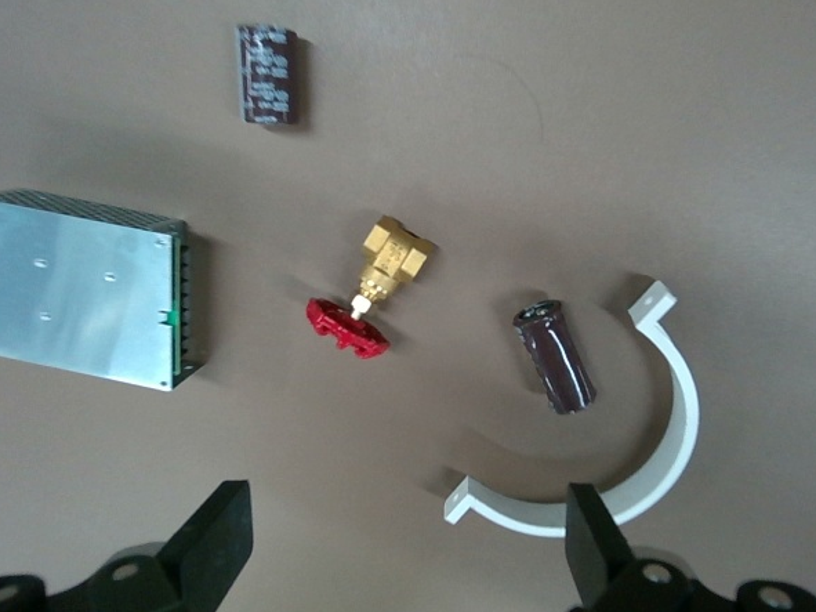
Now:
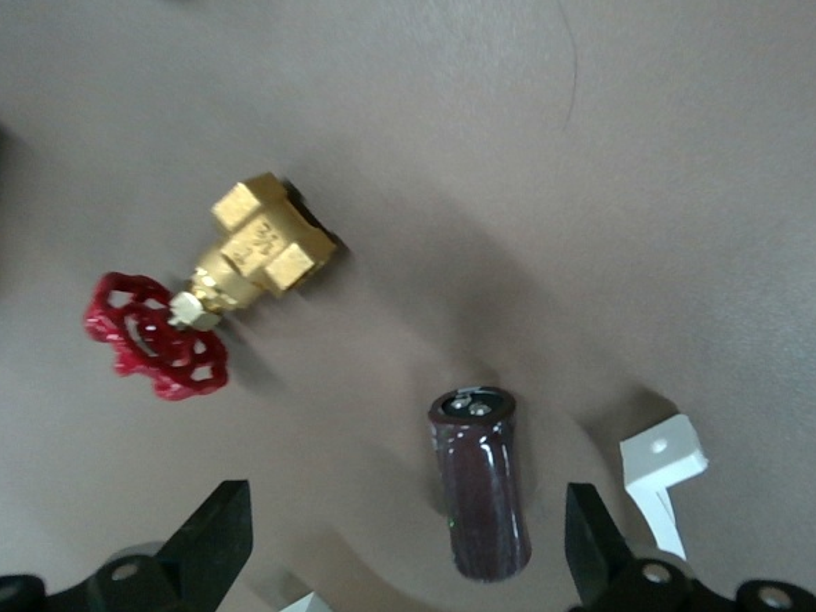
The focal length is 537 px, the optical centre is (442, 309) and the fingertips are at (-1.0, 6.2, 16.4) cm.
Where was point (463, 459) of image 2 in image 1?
[540, 339]
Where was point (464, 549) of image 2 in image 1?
[557, 395]
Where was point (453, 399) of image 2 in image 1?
[524, 313]
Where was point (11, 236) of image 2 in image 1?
[225, 301]
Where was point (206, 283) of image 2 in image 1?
[370, 285]
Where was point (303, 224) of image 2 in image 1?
[411, 238]
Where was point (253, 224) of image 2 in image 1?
[387, 245]
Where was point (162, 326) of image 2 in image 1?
[348, 320]
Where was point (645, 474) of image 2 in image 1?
[644, 316]
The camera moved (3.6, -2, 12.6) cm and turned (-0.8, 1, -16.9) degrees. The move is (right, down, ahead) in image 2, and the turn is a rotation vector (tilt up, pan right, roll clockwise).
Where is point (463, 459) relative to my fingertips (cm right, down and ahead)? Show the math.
In image 1: (540, 339)
Lens distortion: small
With the camera's turn undone = (540, 339) rotated by (0.8, -1, 16.9) degrees = (519, 357)
Shift in y = 357 - 459 = -102 px
Pixels from centre = 357 - 309 = 48 px
Depth = (focal length · move down - pixels from centre · move ahead) / shift = (537 · (-2) - 48 · 12.6) / (-102) = (-1074 - 604.8) / (-102) = -1678.8 / (-102) = 16.5 cm
Right of the camera = (x - centre x) · depth / focal length = (463 - 442) · 16.5 / 537 = 0.6 cm
Down from the camera = (y - centre y) · depth / focal length = (459 - 309) · 16.5 / 537 = 4.6 cm
From the fingertips = (right, down, depth) - fingertips = (0.6, 4.6, 16.5) - (-1.0, 6.2, 16.4) = (1.6, -1.6, 0.1) cm
Between the fingers? maybe
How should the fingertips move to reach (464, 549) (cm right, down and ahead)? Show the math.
In image 1: (557, 395)
Lens distortion: small
With the camera's turn undone = (557, 395) rotated by (0.8, -1, 16.9) degrees = (518, 415)
Shift in y = 415 - 549 = -134 px
Pixels from centre = 415 - 309 = 106 px
Depth = (focal length · move down - pixels from centre · move ahead) / shift = (537 · (-2) - 106 · 12.6) / (-134) = (-1074 - 1335.6) / (-134) = -2409.6 / (-134) = 18.0 cm
Right of the camera = (x - centre x) · depth / focal length = (464 - 442) · 18.0 / 537 = 0.7 cm
Down from the camera = (y - centre y) · depth / focal length = (549 - 309) · 18.0 / 537 = 8.0 cm
From the fingertips = (right, down, depth) - fingertips = (0.7, 8.0, 18.0) - (-1.0, 6.2, 16.4) = (1.7, 1.8, 1.6) cm
Between the fingers? no
